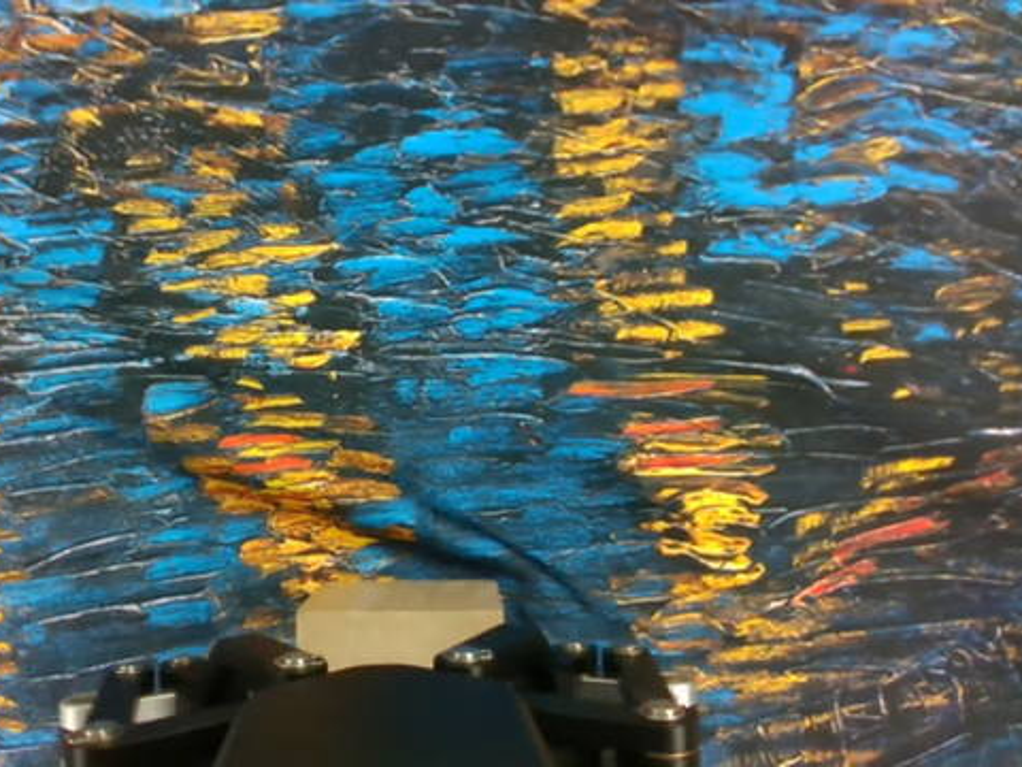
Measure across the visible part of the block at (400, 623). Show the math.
True span ≈ 5.9 cm
Edge pixels: (296, 628), (502, 619)
Apparent span = √((502 − 296)² + (628 − 619)²) = 206 px
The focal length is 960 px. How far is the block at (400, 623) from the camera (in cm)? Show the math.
Depth = focal length × true span ÷ apparent span = 960 × 5.9 ÷ 206 = 27.5 cm
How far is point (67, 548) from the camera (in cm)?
34.2
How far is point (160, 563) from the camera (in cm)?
34.0
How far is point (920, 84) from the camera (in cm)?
33.0
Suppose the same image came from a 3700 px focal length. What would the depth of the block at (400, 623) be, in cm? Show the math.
Depth = focal length × true span ÷ apparent span = 3700 × 5.9 ÷ 206 = 106.0 cm
